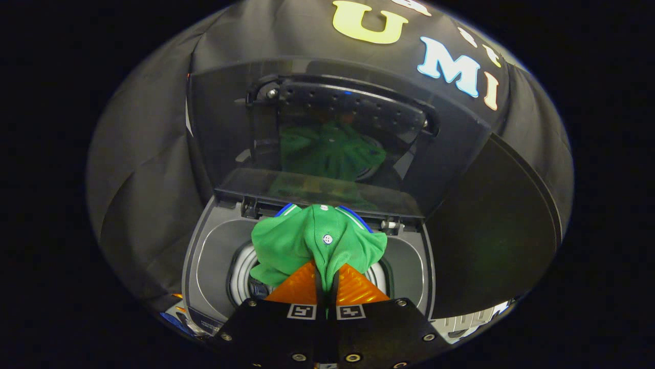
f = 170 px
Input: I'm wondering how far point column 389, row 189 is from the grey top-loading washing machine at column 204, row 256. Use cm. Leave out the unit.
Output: 29.3
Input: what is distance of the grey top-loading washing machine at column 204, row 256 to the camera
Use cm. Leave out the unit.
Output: 17.3
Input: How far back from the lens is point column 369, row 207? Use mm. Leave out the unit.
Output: 255
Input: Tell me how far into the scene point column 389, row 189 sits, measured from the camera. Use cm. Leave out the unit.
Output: 22.8
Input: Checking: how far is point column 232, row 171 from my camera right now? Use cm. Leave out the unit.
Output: 20.3
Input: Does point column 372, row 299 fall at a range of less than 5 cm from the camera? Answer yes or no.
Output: No
